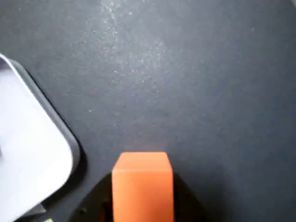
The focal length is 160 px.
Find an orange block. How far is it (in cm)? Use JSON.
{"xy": [143, 186], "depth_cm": 8.1}
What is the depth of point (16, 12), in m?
0.102
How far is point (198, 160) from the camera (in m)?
0.113
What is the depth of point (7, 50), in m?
0.105
